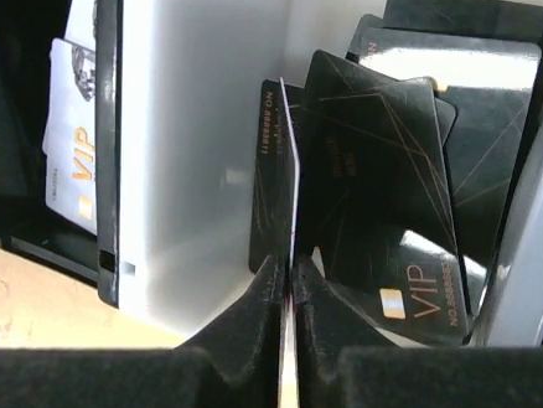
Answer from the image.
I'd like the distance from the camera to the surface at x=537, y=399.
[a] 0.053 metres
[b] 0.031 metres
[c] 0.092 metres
[b]
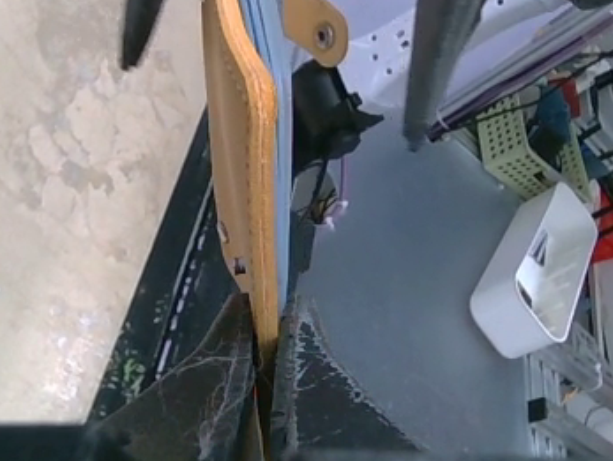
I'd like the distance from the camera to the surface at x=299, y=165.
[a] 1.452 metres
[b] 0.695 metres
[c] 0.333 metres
[b]
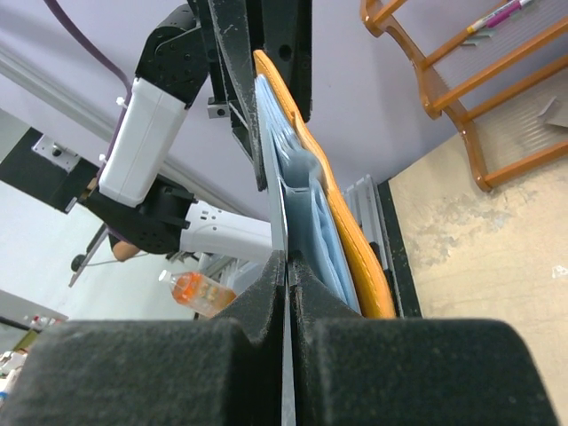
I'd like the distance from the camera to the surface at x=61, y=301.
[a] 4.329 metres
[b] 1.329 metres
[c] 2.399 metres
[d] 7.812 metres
[c]
